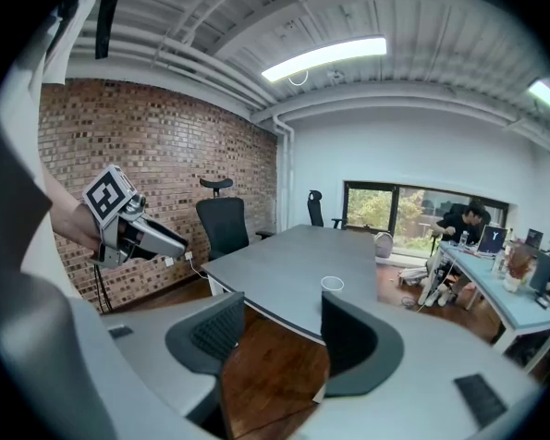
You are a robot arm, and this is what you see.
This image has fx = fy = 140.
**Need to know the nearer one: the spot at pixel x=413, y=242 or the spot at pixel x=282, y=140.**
the spot at pixel x=413, y=242

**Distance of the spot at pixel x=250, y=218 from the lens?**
Its depth is about 2.28 metres.

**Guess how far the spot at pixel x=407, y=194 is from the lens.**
1.67 metres.

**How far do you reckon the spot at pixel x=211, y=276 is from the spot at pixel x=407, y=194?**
It comes to 2.71 metres.

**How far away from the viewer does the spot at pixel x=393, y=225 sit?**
Close to 1.84 metres.

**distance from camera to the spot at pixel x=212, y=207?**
It's 1.14 metres away.

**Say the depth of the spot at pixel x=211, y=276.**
Approximately 0.59 metres.

